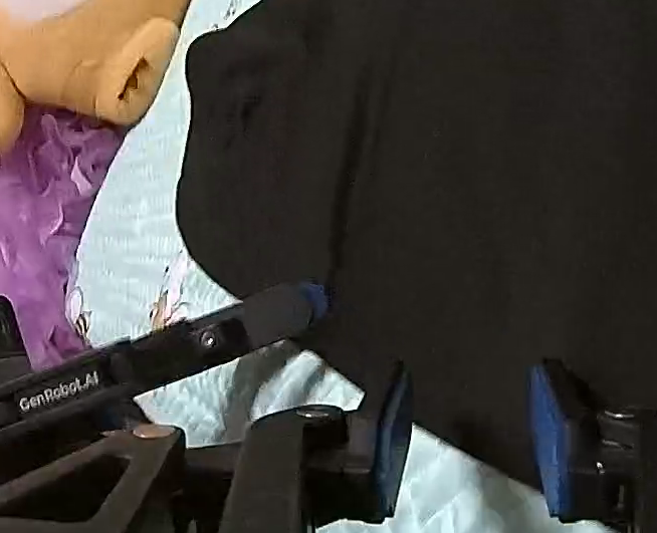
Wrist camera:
Seen from the camera, pixel (349, 275) lies at a depth of 31 centimetres.
Pixel (217, 234) has a depth from the camera of 46 centimetres.
Subtracting the depth of pixel (136, 375) from that of pixel (45, 324) gives 77 centimetres.
The additional distance from the camera to pixel (12, 258), beyond pixel (637, 82), is 90 centimetres.
Seen from the camera, pixel (180, 115) lies at a depth of 83 centimetres.
The vector from pixel (45, 324) to pixel (637, 82) has a length of 102 centimetres.
